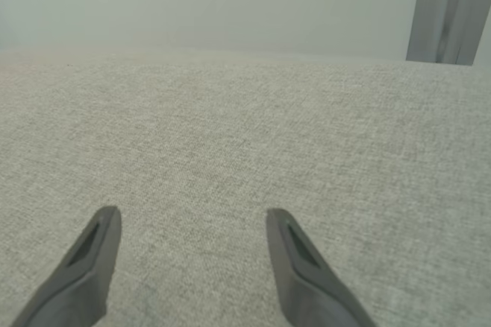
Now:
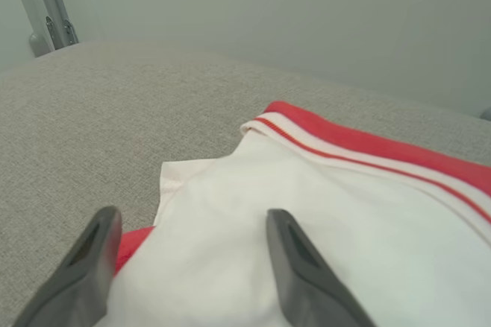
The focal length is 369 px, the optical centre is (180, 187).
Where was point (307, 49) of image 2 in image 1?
[224, 34]
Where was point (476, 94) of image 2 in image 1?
[391, 49]
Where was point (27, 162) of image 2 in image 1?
out of view
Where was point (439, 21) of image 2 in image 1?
out of view
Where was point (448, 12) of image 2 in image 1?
out of view
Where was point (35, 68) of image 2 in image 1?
out of view
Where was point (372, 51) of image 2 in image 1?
[285, 24]
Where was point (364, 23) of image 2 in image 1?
out of view
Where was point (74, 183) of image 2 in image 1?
out of view
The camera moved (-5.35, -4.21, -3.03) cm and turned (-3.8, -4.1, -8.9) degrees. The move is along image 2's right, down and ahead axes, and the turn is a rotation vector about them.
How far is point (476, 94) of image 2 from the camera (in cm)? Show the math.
Same point in image 1: (391, 49)
Lens distortion: too large to triangulate
Depth: about 47.6 cm
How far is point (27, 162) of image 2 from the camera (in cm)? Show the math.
Same point in image 1: out of view, so can't triangulate
Depth: about 27.7 cm
